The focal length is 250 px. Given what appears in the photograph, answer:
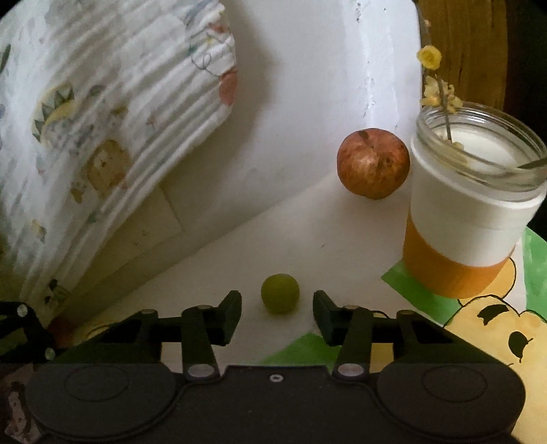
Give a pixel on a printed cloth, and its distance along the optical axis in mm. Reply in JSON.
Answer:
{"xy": [102, 130], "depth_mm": 110}

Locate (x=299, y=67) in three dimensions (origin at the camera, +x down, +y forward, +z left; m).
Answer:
(-0.144, 0.184, -0.020)

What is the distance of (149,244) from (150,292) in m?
0.043

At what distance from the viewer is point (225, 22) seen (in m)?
0.109

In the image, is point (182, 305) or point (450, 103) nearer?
point (450, 103)

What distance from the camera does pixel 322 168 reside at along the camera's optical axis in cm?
25.7

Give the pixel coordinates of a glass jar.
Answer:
(475, 202)

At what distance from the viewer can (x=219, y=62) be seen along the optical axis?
0.410ft

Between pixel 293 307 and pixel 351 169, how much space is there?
123 mm

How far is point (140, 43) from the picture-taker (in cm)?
9.4

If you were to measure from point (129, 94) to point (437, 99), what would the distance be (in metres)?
0.172

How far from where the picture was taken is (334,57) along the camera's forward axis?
0.629 feet

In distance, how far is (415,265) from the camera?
0.156m

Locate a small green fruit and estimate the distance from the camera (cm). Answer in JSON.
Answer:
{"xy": [280, 294], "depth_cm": 16.0}

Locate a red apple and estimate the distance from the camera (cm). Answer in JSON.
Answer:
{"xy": [373, 163], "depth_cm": 19.2}

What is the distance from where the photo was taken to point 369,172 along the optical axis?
0.196 metres

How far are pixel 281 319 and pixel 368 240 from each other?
3.61 inches

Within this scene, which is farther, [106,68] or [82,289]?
[82,289]

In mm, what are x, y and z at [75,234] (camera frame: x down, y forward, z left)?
(-1, 133, 135)

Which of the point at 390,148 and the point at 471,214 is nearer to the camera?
the point at 471,214

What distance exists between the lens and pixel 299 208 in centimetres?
23.5
